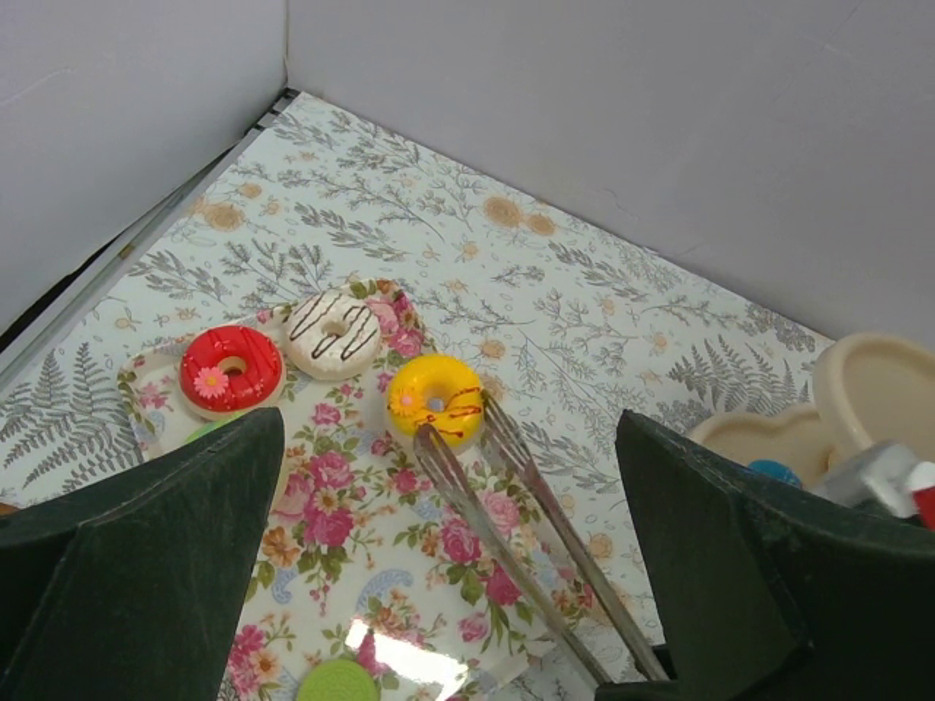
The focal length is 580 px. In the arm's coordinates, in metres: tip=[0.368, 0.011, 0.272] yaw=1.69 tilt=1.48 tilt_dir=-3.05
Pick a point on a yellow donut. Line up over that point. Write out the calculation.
Yellow donut: pixel (427, 380)
Where the gripper would land: (341, 606)
Gap right in the picture ≈ 0.036 m
Gap up in the picture ≈ 0.133 m
Picture right, in the arm's axes = (cos(yaw), sin(yaw)) = (cos(1.69), sin(1.69)) = (-0.119, 0.993)
Picture up, in the arm's axes = (-sin(yaw), cos(yaw)) = (-0.993, -0.119)
Move = gap right × picture right + gap up × picture up = 0.036 × (-0.119, 0.993) + 0.133 × (-0.993, -0.119) = (-0.136, 0.020) m
New position = tip + move = (0.368, 0.011) + (-0.136, 0.020) = (0.232, 0.031) m
Distance to move = √((-0.136)² + 0.020²) = 0.137 m
Lined up before the move (within 0.02 m)? 0.137 ≥ 0.02, so no
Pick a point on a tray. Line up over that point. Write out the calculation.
Tray: pixel (371, 576)
Where the gripper would land: (341, 606)
Gap right in the picture ≈ 0.017 m
Gap up in the picture ≈ 0.018 m
Picture right, in the arm's axes = (cos(yaw), sin(yaw)) = (cos(1.69), sin(1.69)) = (-0.119, 0.993)
Picture up, in the arm's axes = (-sin(yaw), cos(yaw)) = (-0.993, -0.119)
Move = gap right × picture right + gap up × picture up = 0.017 × (-0.119, 0.993) + 0.018 × (-0.993, -0.119) = (-0.020, 0.015) m
New position = tip + move = (0.368, 0.011) + (-0.020, 0.015) = (0.348, 0.026) m
Distance to move = √((-0.020)² + 0.015²) = 0.025 m
Lined up before the move (within 0.02 m)? 0.025 ≥ 0.02, so no
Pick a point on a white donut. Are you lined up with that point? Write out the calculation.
White donut: pixel (332, 332)
Where the gripper would land: (341, 606)
Gap right in the picture ≈ -0.029 m
Gap up in the picture ≈ 0.175 m
Picture right, in the arm's axes = (cos(yaw), sin(yaw)) = (cos(1.69), sin(1.69)) = (-0.119, 0.993)
Picture up, in the arm's axes = (-sin(yaw), cos(yaw)) = (-0.993, -0.119)
Move = gap right × picture right + gap up × picture up = -0.029 × (-0.119, 0.993) + 0.175 × (-0.993, -0.119) = (-0.170, -0.050) m
New position = tip + move = (0.368, 0.011) + (-0.170, -0.050) = (0.198, -0.039) m
Distance to move = √((-0.170)² + (-0.050)²) = 0.177 m
Lined up (within 0.02 m)? 0.177 ≥ 0.02, so no
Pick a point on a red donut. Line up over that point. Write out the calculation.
Red donut: pixel (231, 371)
Where the gripper would land: (341, 606)
Gap right in the picture ≈ -0.090 m
Gap up in the picture ≈ 0.133 m
Picture right, in the arm's axes = (cos(yaw), sin(yaw)) = (cos(1.69), sin(1.69)) = (-0.119, 0.993)
Picture up, in the arm's axes = (-sin(yaw), cos(yaw)) = (-0.993, -0.119)
Move = gap right × picture right + gap up × picture up = -0.090 × (-0.119, 0.993) + 0.133 × (-0.993, -0.119) = (-0.121, -0.105) m
New position = tip + move = (0.368, 0.011) + (-0.121, -0.105) = (0.247, -0.094) m
Distance to move = √((-0.121)² + (-0.105)²) = 0.160 m
Lined up before the move (within 0.02 m)? 0.160 ≥ 0.02, so no
